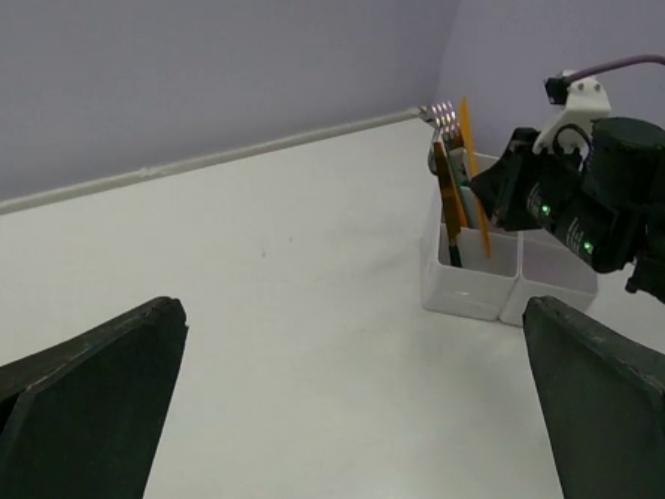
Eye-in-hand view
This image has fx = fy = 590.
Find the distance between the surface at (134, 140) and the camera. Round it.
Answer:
From the viewpoint of this photo, the surface at (134, 140) is 78cm away.
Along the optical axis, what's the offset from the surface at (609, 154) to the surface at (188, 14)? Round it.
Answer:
Taking the surface at (609, 154) as the reference, the surface at (188, 14) is farther away by 30cm.
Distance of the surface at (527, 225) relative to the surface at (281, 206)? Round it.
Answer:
The 3D distance between the surface at (281, 206) and the surface at (527, 225) comes to 34cm.
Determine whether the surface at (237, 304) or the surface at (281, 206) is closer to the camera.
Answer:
Of the surface at (237, 304) and the surface at (281, 206), the shallower in depth is the surface at (237, 304).
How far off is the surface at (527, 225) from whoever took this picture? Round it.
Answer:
The estimated depth of the surface at (527, 225) from the camera is 55cm.
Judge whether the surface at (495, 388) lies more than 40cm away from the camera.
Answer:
yes
